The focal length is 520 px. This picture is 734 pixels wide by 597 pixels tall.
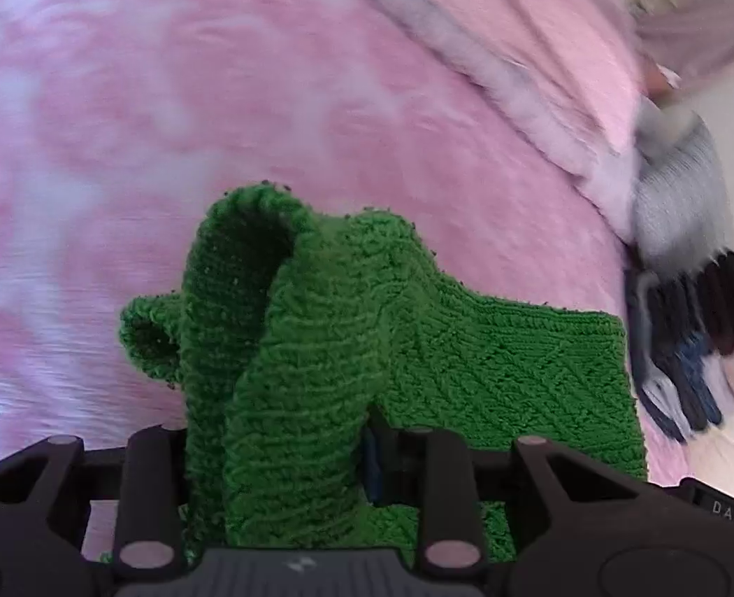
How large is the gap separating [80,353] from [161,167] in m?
0.126

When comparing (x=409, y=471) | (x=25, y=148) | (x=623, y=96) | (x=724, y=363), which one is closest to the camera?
(x=409, y=471)

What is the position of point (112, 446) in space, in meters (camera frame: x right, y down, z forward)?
(-0.113, 0.068, 0.209)

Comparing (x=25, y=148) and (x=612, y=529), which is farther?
(x=25, y=148)

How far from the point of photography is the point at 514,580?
2.31 inches

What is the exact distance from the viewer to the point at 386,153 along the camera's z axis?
0.474m

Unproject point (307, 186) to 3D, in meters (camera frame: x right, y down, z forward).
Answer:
(-0.043, -0.082, 0.377)

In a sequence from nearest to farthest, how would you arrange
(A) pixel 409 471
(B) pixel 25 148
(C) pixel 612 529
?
1. (C) pixel 612 529
2. (A) pixel 409 471
3. (B) pixel 25 148

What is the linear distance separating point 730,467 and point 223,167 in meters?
1.238

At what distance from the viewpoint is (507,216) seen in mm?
647

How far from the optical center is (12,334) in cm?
18.9

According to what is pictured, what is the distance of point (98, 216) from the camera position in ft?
0.796

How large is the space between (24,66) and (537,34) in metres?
0.614

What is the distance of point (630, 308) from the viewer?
959 millimetres

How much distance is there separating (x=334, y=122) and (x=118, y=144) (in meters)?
0.209

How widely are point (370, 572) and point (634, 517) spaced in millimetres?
42

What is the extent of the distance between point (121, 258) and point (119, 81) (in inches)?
4.77

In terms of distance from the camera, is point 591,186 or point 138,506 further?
point 591,186

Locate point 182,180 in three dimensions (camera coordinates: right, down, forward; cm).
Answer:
(-11.0, -7.1, 29.3)

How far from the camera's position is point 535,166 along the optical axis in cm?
79.8

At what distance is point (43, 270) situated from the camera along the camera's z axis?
0.690ft

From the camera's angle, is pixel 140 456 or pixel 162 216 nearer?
pixel 140 456

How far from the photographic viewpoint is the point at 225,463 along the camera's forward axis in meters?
0.098
